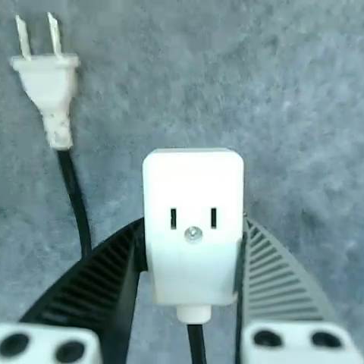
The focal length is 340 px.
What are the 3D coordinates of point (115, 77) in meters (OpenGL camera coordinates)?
(-0.027, 0.043, -0.141)

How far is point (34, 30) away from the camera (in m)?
0.137

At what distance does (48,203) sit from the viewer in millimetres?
160

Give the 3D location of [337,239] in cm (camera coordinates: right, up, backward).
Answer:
(7.0, -2.6, -15.5)

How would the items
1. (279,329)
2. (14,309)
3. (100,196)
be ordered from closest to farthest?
(279,329)
(100,196)
(14,309)

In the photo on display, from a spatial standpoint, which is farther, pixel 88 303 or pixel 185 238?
pixel 185 238

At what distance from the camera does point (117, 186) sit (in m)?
0.155

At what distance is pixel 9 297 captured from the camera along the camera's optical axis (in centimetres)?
17.9

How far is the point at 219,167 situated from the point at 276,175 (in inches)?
1.89

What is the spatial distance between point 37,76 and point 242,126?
0.084 m

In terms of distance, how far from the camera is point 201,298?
11.9 centimetres

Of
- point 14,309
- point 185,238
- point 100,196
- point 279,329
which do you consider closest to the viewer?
point 279,329

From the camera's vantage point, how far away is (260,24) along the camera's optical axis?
13.1 cm

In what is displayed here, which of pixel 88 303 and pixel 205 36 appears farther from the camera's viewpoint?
pixel 205 36

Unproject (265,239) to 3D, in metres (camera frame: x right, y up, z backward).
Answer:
(0.027, -0.019, -0.114)

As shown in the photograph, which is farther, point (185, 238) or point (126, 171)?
point (126, 171)

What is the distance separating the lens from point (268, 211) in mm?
153

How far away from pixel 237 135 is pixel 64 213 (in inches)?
3.48

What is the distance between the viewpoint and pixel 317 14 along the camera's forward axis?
0.128 metres

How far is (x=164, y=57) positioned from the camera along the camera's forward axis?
0.137m

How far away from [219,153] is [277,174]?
0.159 feet

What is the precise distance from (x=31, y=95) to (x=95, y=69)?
0.027 meters

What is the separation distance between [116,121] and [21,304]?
113mm
